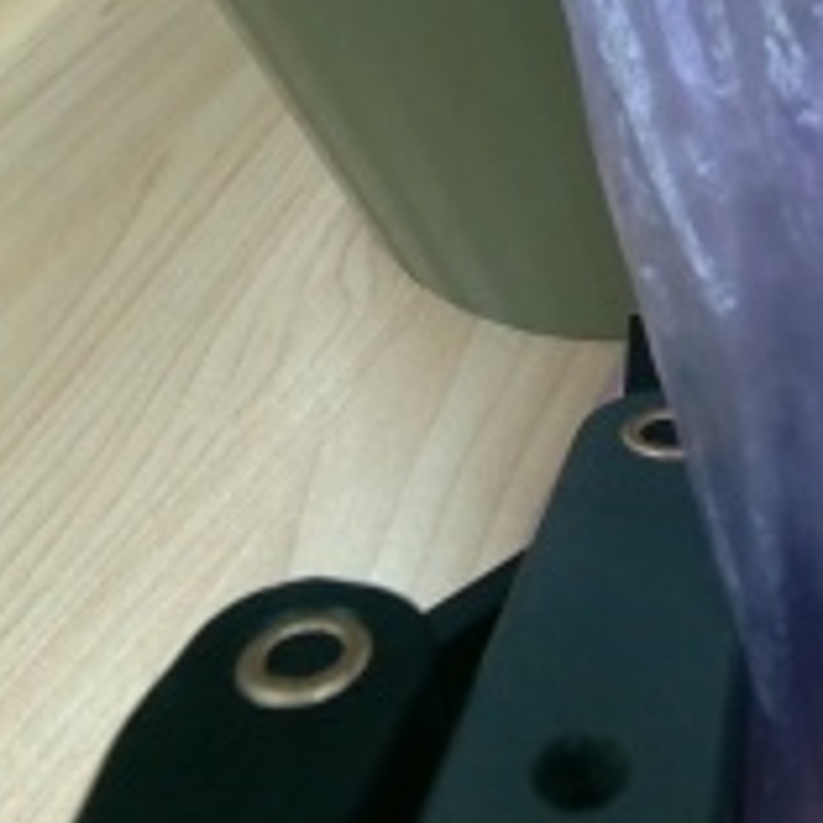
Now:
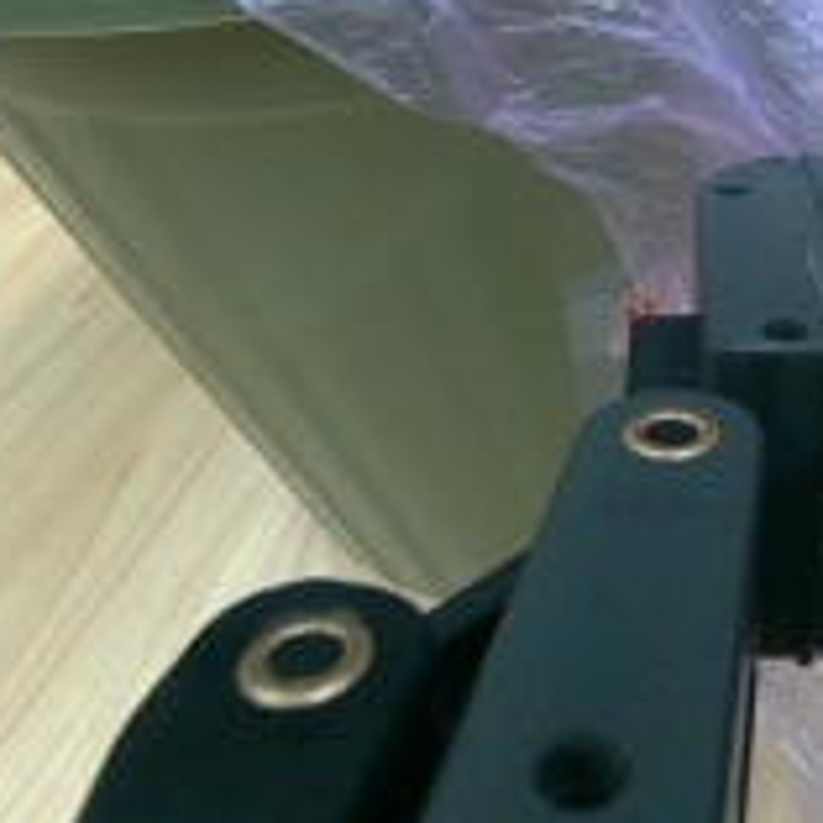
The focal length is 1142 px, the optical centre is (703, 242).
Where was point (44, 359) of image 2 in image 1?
[67, 65]
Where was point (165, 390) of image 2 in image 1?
[196, 97]
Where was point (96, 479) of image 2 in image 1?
[123, 183]
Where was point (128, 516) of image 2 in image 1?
[156, 220]
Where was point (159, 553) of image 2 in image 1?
[190, 256]
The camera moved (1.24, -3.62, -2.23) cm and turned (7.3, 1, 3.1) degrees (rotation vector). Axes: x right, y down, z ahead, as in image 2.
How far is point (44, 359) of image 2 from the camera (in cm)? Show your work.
Match in image 1: (67, 65)
Lens distortion: small
With the camera's turn undone = (67, 65) rotated by (-7.3, -1, -3.1) degrees = (42, 246)
Disparity in y = 246 - 359 = -113 px
Pixels from centre = 246 - 242 = 4 px
Depth = (focal length × move down - pixels from centre × move ahead) / disparity = (1142 × (-3.62) - 4 × (-2.23)) / (-113) = (-4134.04 - (-8.92)) / (-113) = -4125.12 / (-113) = 36.5 cm
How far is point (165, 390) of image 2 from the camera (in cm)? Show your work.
Match in image 1: (196, 97)
Lens distortion: small
With the camera's turn undone = (196, 97) rotated by (-7.3, -1, -3.1) degrees = (172, 271)
Disparity in y = 271 - 390 = -119 px
Pixels from centre = 271 - 242 = 29 px
Depth = (focal length × move down - pixels from centre × move ahead) / disparity = (1142 × (-3.62) - 29 × (-2.23)) / (-119) = (-4134.04 - (-64.67)) / (-119) = -4069.37 / (-119) = 34.2 cm
